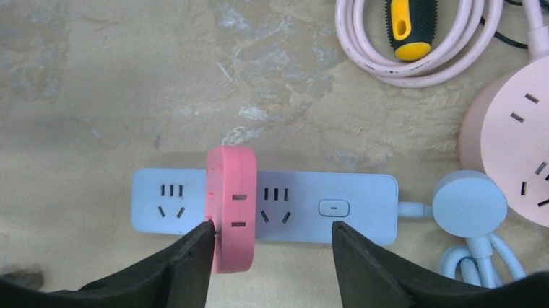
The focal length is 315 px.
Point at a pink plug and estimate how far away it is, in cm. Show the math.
Position in the image: (231, 209)
Edge pixels: (229, 272), (231, 147)
Apparent size = √((231 - 229)² + (272 - 147)²) = 125 px
Physical size ≈ 6.1 cm
Depth = focal length × physical size / apparent size = 315 × 6.1 / 125 = 15.4 cm
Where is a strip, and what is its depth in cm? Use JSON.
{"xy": [326, 209], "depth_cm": 19.2}
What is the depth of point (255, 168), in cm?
15.2
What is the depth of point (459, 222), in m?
0.171
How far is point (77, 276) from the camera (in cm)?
24.6
